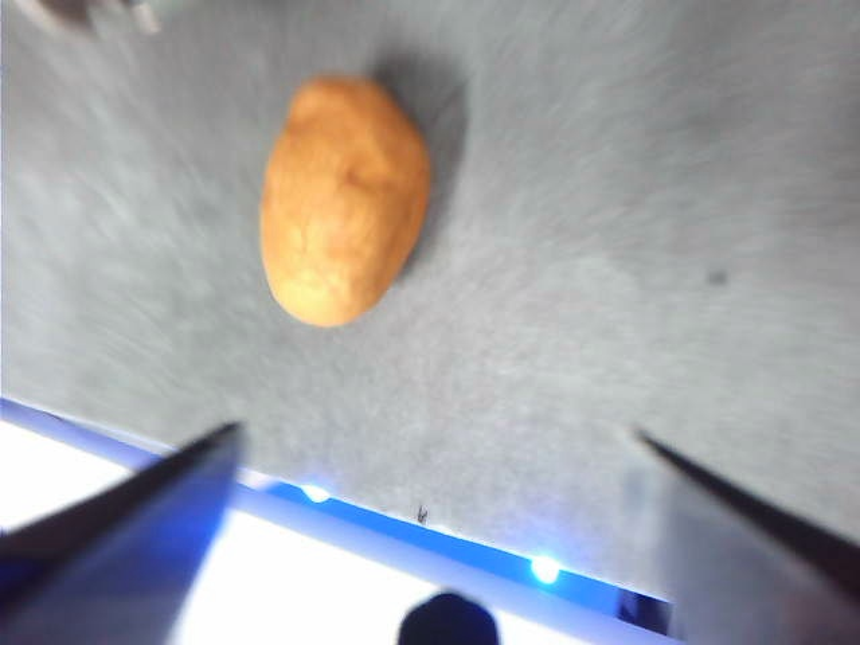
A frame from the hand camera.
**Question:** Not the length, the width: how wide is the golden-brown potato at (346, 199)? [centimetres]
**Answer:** Roughly 6.2 cm

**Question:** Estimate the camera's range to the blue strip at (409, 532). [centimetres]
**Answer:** Roughly 28.9 cm

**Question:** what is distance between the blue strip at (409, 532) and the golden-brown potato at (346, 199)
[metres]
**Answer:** Roughly 0.164 m

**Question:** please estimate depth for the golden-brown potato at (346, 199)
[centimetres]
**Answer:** Roughly 21.2 cm

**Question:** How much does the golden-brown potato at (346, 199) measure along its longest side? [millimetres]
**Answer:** Roughly 93 mm

